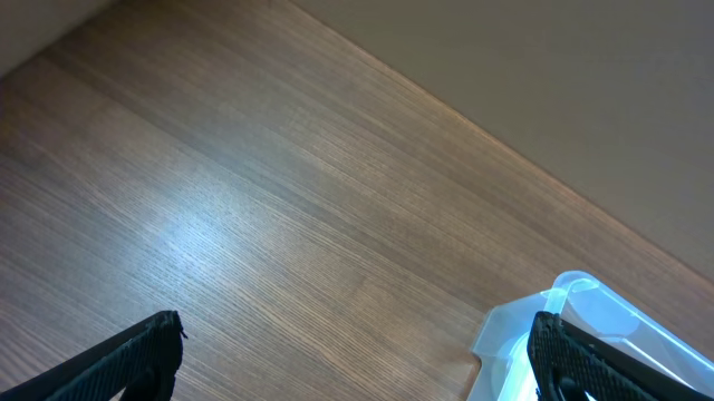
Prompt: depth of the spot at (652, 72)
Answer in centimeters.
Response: approximately 35.0 centimeters

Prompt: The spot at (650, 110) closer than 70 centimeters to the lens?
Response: yes

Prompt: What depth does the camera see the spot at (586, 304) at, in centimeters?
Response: approximately 33.8 centimeters

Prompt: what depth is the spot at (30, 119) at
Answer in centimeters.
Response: approximately 40.1 centimeters

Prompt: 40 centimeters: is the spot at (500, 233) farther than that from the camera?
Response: yes

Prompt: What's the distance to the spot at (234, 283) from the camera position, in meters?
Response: approximately 0.385 meters

